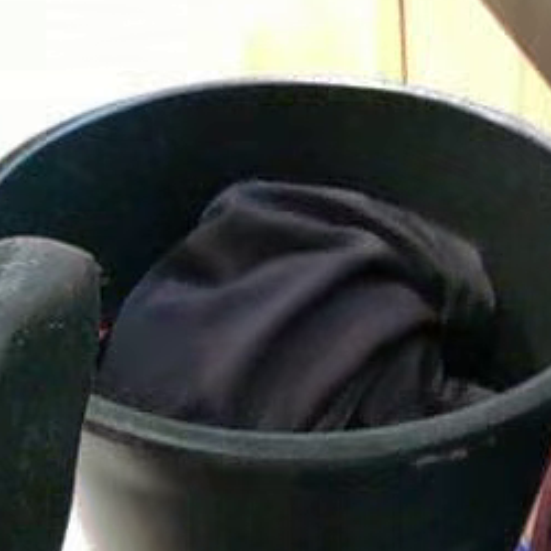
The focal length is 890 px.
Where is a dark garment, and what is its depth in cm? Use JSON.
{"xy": [316, 307], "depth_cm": 44.4}
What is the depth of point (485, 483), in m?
0.336
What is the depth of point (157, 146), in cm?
51.8
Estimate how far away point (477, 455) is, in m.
0.314
